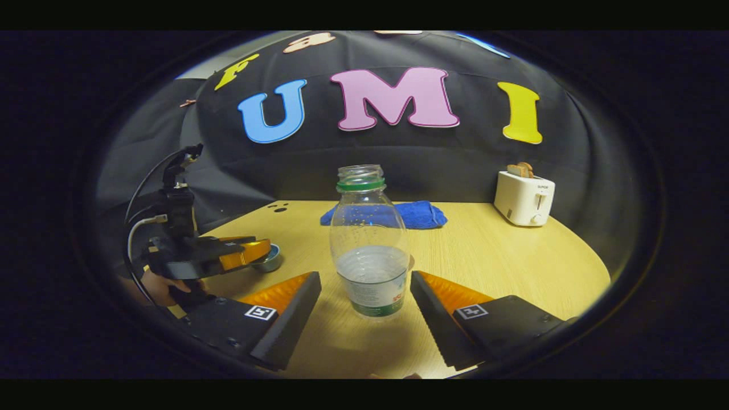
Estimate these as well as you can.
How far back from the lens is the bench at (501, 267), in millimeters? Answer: 231mm.
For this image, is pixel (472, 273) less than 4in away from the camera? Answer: No.
